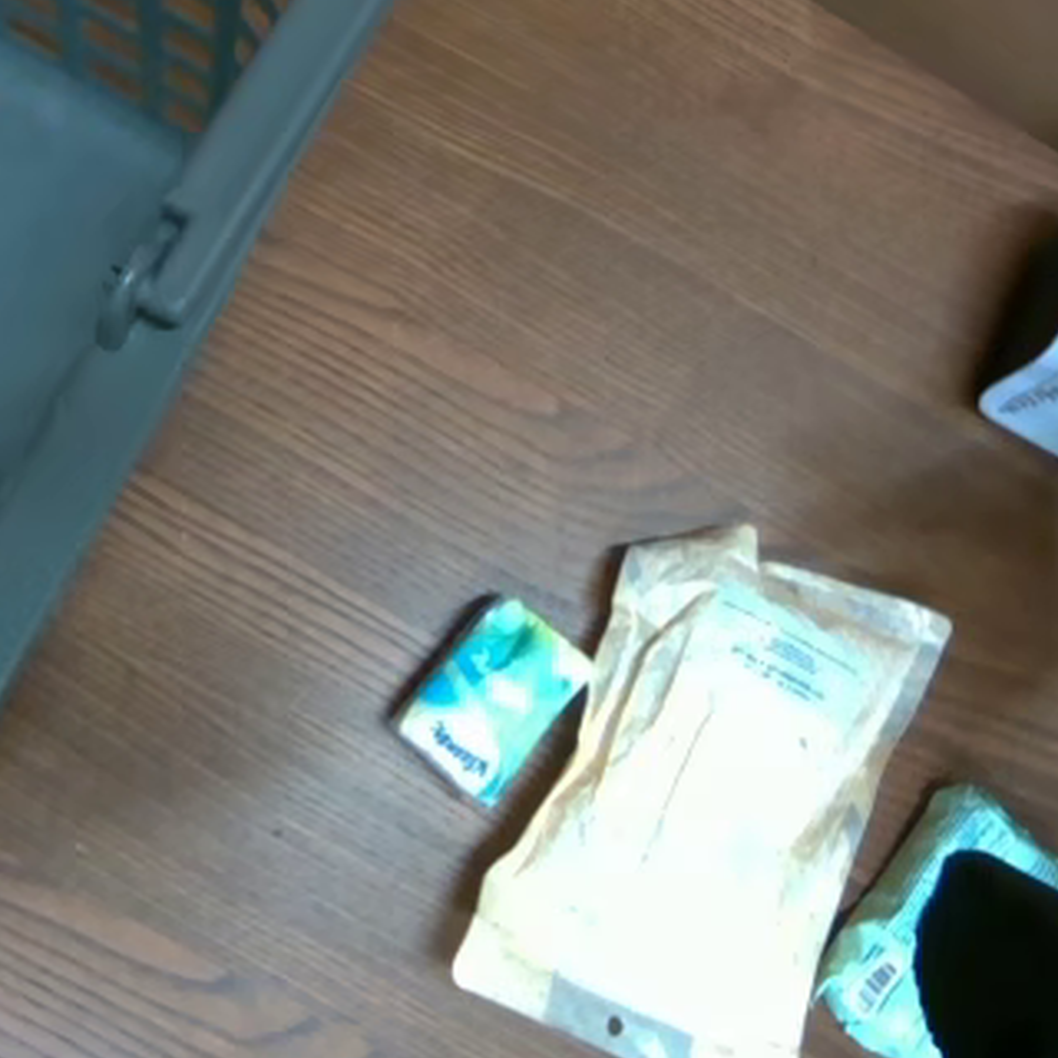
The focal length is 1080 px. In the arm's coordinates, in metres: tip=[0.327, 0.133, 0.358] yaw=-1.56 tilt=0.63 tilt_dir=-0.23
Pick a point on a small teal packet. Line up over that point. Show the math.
Small teal packet: at (507, 679)
Going straight down, the gripper lands at: (247, 729)
Offset right in the image ≈ 0.103 m
Offset up in the image ≈ 0.022 m
Image right, in the arm's axes = (cos(yaw), sin(yaw)) = (cos(-1.56), sin(-1.56)) = (0.011, -1.000)
Image up, in the arm's axes = (-sin(yaw), cos(yaw)) = (1.000, 0.011)
Move = offset right × image right + offset up × image up = 0.103 × (0.011, -1.000) + 0.022 × (1.000, 0.011) = (0.023, -0.103) m
Target = tip + move = (0.327, 0.133) + (0.023, -0.103) = (0.350, 0.030) m
Distance to move = √(0.023² + (-0.103)²) = 0.106 m
Lined up to begin with (within 0.02 m)? 0.106 ≥ 0.02, so no
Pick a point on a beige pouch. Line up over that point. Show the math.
Beige pouch: at (662, 894)
Going straight down, the gripper lands at: (247, 729)
Offset right in the image ≈ 0.167 m
Offset up in the image ≈ -0.065 m
Image right, in the arm's axes = (cos(yaw), sin(yaw)) = (cos(-1.56), sin(-1.56)) = (0.011, -1.000)
Image up, in the arm's axes = (-sin(yaw), cos(yaw)) = (1.000, 0.011)
Move = offset right × image right + offset up × image up = 0.167 × (0.011, -1.000) + (-0.065) × (1.000, 0.011) = (-0.063, -0.168) m
Target = tip + move = (0.327, 0.133) + (-0.063, -0.168) = (0.264, -0.035) m
Distance to move = √((-0.063)² + (-0.168)²) = 0.179 m
Lined up to begin with (within 0.02 m)? 0.179 ≥ 0.02, so no
